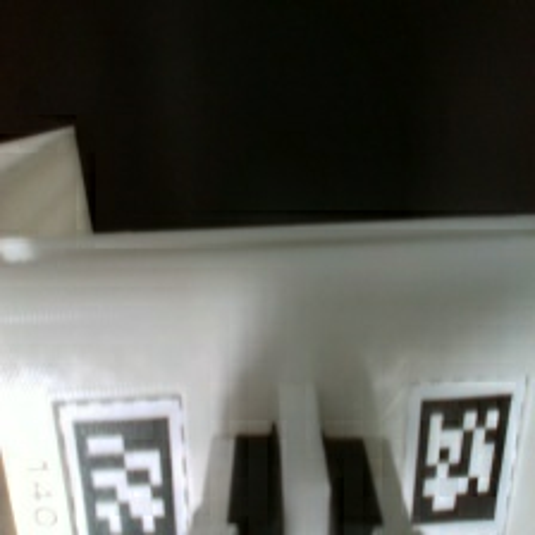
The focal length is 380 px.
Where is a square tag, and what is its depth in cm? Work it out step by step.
Position in the image: (464, 438)
Endpoints: (410, 456), (513, 460)
Apparent size = sqrt((513 - 410)^2 + (460 - 456)^2) = 103 px
Actual size: about 2.3 cm
Depth = focal length * actual size / apparent size = 380 * 2.3 / 103 = 8.5 cm
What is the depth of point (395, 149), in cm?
12.8
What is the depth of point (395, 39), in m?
0.121
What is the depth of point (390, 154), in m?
0.128
